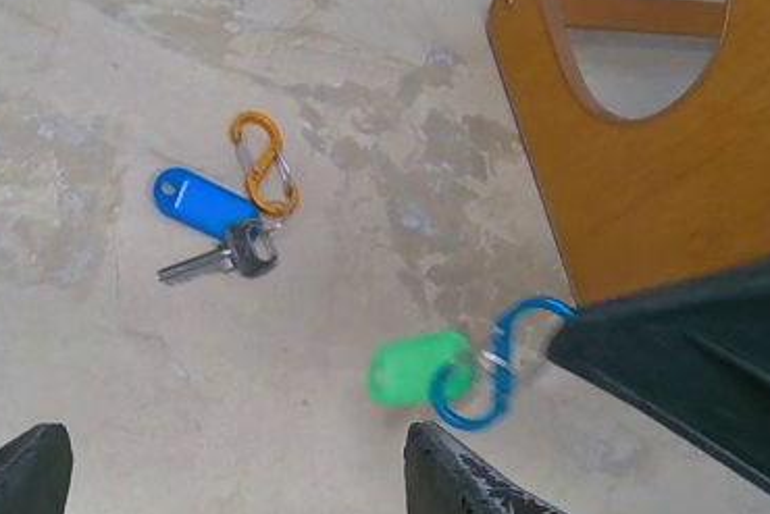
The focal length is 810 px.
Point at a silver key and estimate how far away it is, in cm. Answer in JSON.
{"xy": [244, 252], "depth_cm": 34.0}
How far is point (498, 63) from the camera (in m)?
0.435
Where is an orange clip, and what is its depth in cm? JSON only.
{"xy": [254, 169], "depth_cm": 35.6}
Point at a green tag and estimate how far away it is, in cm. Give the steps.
Location: (402, 371)
Edge pixels: (417, 336), (424, 400)
Size in pixels = √((424 − 417)² + (400 − 336)²) = 64 px
Physical size ≈ 2.8 cm
Distance from the camera = focal length × physical size / size in pixels = 810 × 2.8 / 64 = 35.4 cm
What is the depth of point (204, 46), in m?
0.374
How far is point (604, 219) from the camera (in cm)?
37.8
